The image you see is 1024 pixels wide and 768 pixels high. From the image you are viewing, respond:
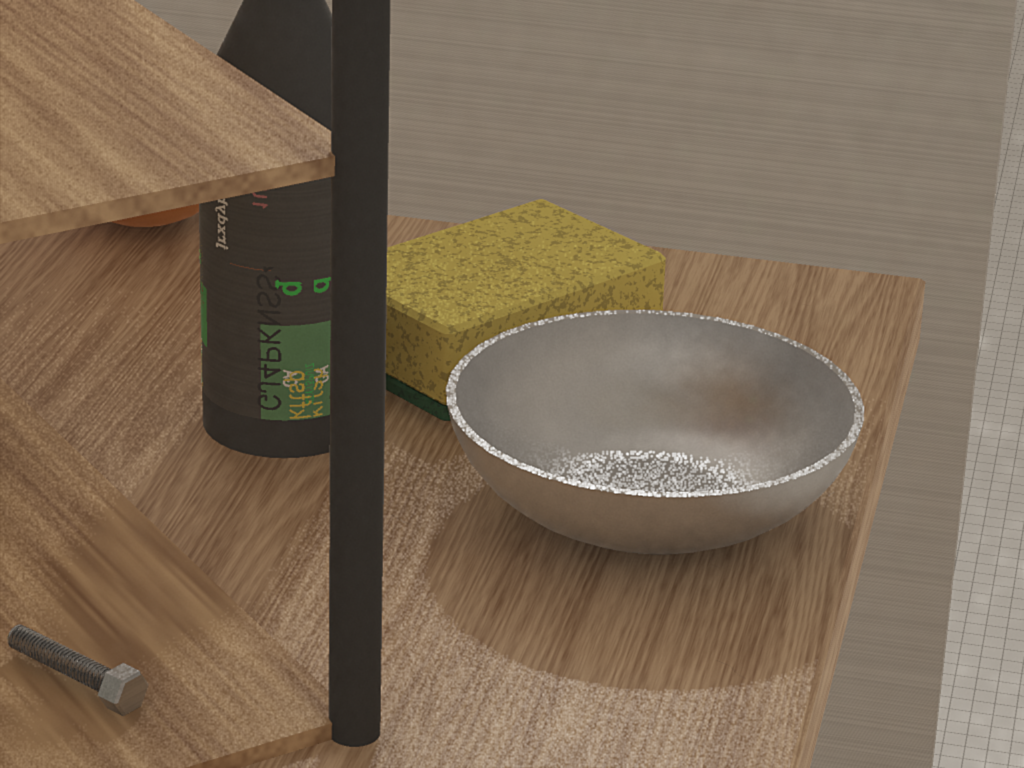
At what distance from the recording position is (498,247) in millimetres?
1133

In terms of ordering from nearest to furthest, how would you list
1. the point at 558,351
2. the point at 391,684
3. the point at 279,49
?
the point at 391,684 → the point at 279,49 → the point at 558,351

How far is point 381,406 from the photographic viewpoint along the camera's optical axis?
84.6 centimetres

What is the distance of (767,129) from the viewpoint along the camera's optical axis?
60.65 inches

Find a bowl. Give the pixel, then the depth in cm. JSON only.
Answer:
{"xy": [653, 427], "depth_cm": 106.7}

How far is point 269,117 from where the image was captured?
32.92 inches

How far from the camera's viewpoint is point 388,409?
1091 mm

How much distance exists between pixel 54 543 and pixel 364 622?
155 millimetres

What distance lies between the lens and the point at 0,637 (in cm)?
93.0

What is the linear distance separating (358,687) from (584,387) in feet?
0.716

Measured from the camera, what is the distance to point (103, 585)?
960 mm

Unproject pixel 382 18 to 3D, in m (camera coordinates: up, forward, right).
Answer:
(0.096, 0.794, -0.034)

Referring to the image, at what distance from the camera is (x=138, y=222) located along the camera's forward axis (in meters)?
1.215

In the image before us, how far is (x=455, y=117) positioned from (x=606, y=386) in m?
0.528

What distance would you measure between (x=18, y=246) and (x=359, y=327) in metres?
0.414

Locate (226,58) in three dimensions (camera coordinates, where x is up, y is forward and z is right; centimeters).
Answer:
(10.9, 100.9, -9.6)

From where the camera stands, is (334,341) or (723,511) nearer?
(334,341)

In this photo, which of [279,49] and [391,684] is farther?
[279,49]
